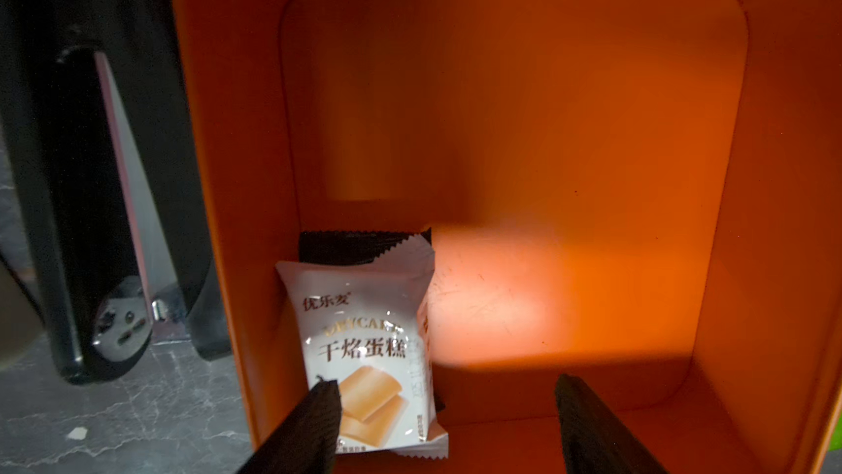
To correct an aim that landed on the black stapler seen at [83, 168] when the black packet seen at [349, 246] was the target, which way in the image should it move, right or left?
Answer:
Right.
Rejecting the object shown lower in the frame, which of the black stapler seen at [83, 168] or the black packet seen at [349, 246] would be chosen?
Answer:
The black stapler.
Consider two statements: the black stapler seen at [83, 168] is to the right of the black packet seen at [349, 246], and the black stapler seen at [83, 168] is to the left of the black packet seen at [349, 246]. Which statement holds, the second claim or the first claim?
Answer:
The second claim.
